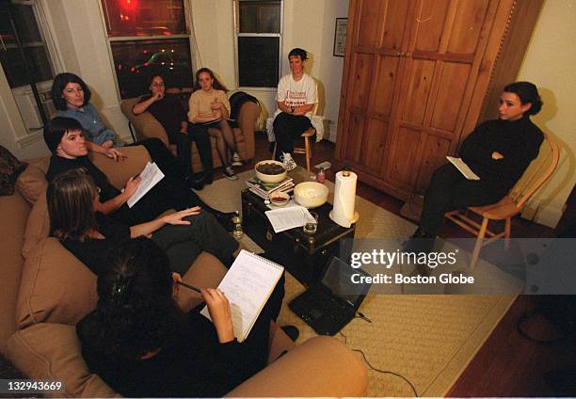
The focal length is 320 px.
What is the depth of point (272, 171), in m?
2.318
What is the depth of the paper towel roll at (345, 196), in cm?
188.2
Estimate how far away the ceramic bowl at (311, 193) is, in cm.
210.4
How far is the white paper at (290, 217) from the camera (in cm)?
199.0
